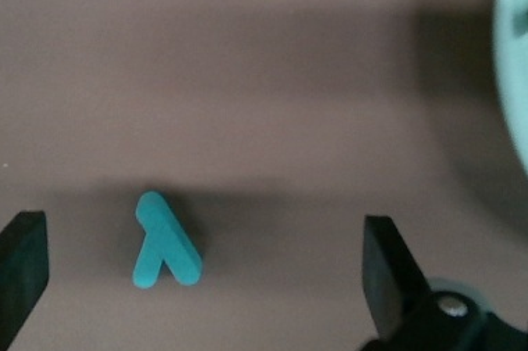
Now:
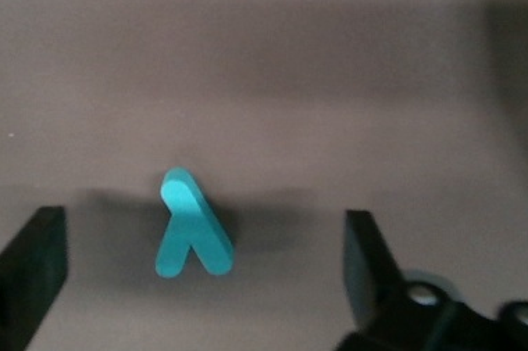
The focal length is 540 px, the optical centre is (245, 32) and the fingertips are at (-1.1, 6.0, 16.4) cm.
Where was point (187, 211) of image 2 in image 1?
[159, 230]
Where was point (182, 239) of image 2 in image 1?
[155, 254]
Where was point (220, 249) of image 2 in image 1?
[189, 261]
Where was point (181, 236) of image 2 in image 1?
[154, 252]
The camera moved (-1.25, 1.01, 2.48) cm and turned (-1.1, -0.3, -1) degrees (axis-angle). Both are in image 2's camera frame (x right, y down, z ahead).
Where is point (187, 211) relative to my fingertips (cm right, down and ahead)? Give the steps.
In image 1: (159, 230)
Lens distortion: small
Corrected for the turn = (159, 230) rotated by (1.1, 0.3, 1) degrees = (159, 217)
Parallax in x = 159 - 187 = -28 px
Pixels from centre = 159 - 245 = -86 px
Depth = (focal length * move right - pixels from centre * move ahead) / parallax = (540 * (-1.25) - (-86) * 2.48) / (-28) = (-675 - (-213.28)) / (-28) = -461.72 / (-28) = 16.5 cm
Right of the camera = (x - centre x) * depth / focal length = (187 - 245) * 16.5 / 540 = -1.8 cm
Down from the camera = (y - centre y) * depth / focal length = (211 - 32) * 16.5 / 540 = 5.5 cm
Offset = (right, down, depth) - fingertips = (-1.8, 5.5, 16.5) - (-1.1, 6.0, 16.4) = (-0.7, -0.5, 0.1) cm
Between the fingers? yes
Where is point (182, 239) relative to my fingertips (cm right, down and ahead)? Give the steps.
In image 1: (155, 254)
Lens distortion: small
Corrected for the turn = (155, 254) rotated by (1.1, 0.3, 1) degrees = (155, 240)
Parallax in x = 155 - 182 = -27 px
Pixels from centre = 155 - 245 = -90 px
Depth = (focal length * move right - pixels from centre * move ahead) / parallax = (540 * (-1.25) - (-90) * 2.48) / (-27) = (-675 - (-223.2)) / (-27) = -451.8 / (-27) = 16.7 cm
Right of the camera = (x - centre x) * depth / focal length = (182 - 245) * 16.7 / 540 = -1.9 cm
Down from the camera = (y - centre y) * depth / focal length = (239 - 32) * 16.7 / 540 = 6.4 cm
Offset = (right, down, depth) - fingertips = (-1.9, 6.4, 16.7) - (-1.1, 6.0, 16.4) = (-0.8, 0.4, 0.3) cm
Between the fingers? yes
